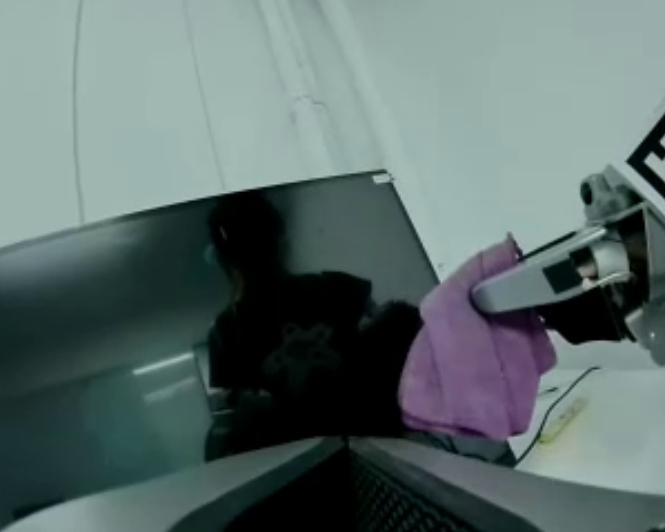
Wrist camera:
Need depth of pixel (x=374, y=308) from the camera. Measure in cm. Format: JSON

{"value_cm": 32.8}

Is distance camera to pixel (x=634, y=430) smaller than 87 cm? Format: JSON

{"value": true}

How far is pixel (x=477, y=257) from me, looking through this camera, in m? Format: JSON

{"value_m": 0.251}

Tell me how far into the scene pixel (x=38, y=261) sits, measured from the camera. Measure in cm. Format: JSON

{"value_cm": 24.9}

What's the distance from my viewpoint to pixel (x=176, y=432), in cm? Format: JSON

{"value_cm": 24.2}

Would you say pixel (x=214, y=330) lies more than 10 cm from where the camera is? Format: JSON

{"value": true}

